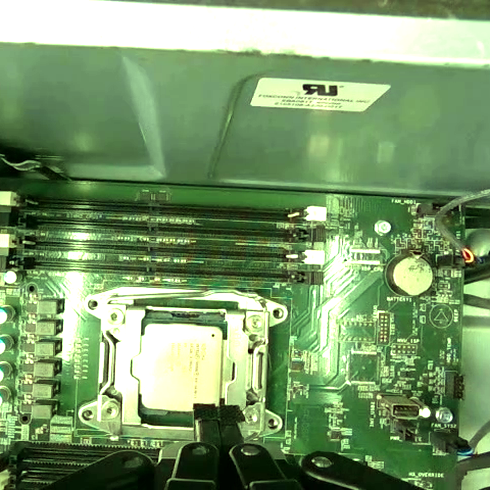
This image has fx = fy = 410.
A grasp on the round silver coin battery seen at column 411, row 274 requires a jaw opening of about 2.3cm.
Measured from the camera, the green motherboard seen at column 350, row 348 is 20.6cm away.
